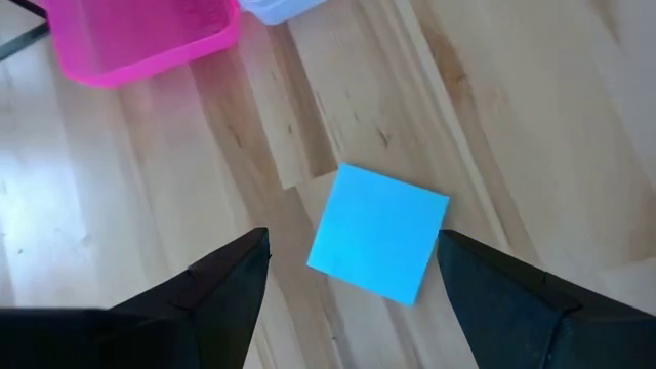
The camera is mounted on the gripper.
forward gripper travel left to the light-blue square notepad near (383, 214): 110 millimeters
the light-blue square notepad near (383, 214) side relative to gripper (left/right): Right
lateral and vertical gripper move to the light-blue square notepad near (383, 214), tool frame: Right: 26 millimeters / down: 39 millimeters
